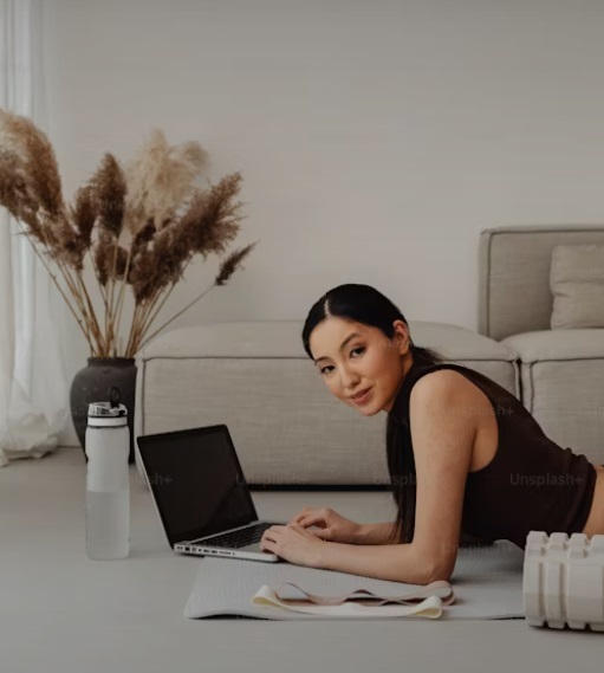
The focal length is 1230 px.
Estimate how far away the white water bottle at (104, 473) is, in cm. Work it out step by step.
Opposite edges: (110, 389), (109, 560)
True span ≈ 33.5 cm
Apparent span = √((110 − 109)² + (560 − 389)²) = 171 px
Depth = focal length × true span ÷ apparent span = 1230 × 33.5 ÷ 171 = 241.0 cm
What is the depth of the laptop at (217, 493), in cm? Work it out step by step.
Opposite edges: (137, 438), (276, 560)
True span ≈ 39.0 cm
Apparent span = √((276 − 137)² + (560 − 438)²) = 185 px
Depth = focal length × true span ÷ apparent span = 1230 × 39.0 ÷ 185 = 259.3 cm
